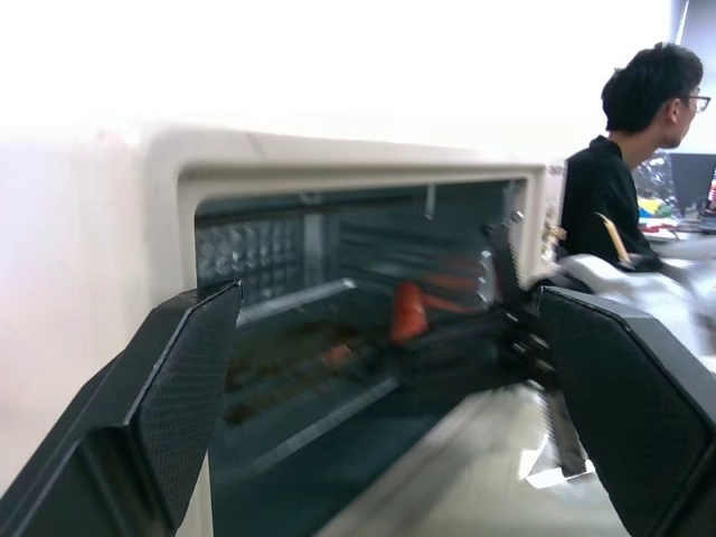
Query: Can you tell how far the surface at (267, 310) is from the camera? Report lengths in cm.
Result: Approx. 41.5 cm.
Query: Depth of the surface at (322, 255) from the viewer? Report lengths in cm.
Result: Approx. 48.2 cm.
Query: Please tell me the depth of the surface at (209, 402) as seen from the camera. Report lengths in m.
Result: Approx. 0.082 m.
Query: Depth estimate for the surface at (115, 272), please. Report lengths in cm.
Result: Approx. 11.4 cm.
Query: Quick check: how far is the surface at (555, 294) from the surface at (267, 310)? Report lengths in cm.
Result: Approx. 34.3 cm.
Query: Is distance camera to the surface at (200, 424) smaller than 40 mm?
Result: No.
